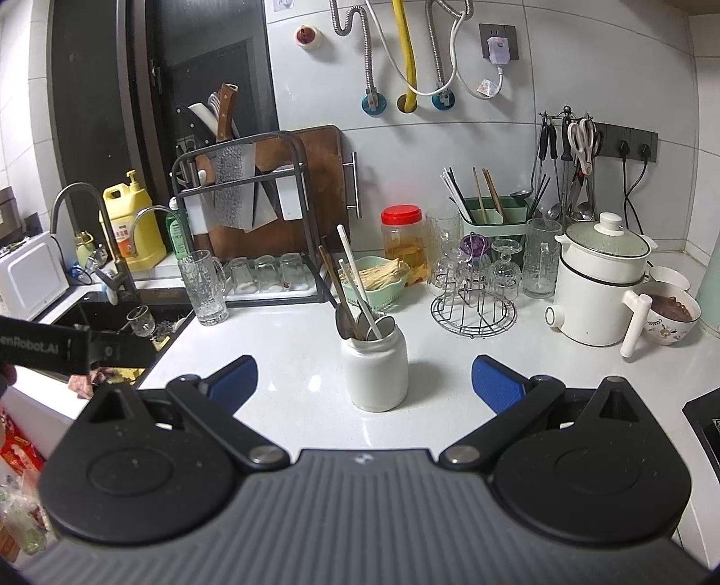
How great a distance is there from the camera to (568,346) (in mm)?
499

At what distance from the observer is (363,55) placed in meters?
0.631

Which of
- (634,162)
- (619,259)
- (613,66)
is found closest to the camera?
(619,259)

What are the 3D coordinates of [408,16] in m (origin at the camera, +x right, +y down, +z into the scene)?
(0.096, -0.573, 0.564)

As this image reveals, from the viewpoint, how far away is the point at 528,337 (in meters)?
0.539

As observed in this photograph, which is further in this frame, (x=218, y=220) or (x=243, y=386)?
(x=218, y=220)

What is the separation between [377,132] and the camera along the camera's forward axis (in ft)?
2.342

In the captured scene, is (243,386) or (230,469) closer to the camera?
(230,469)

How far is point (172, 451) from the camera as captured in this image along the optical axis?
0.050 metres

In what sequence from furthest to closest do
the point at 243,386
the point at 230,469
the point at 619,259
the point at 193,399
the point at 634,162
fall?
the point at 634,162
the point at 619,259
the point at 243,386
the point at 193,399
the point at 230,469

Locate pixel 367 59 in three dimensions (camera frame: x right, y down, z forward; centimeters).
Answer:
(0.5, -47.0, 61.0)

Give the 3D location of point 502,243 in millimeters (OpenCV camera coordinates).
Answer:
(262, -63, 593)

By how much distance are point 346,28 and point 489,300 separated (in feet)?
2.179

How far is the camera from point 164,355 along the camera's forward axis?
23.41 inches

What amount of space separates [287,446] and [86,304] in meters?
1.051

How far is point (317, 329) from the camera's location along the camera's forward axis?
64.1 cm

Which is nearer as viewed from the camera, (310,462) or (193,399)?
(310,462)

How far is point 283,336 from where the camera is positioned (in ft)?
2.065

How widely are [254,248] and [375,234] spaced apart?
0.304 meters

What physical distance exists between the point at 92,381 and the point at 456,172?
938 millimetres

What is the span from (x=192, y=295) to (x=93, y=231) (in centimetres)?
81.4

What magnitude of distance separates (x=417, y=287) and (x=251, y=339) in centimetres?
37.7

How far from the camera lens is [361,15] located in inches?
22.05
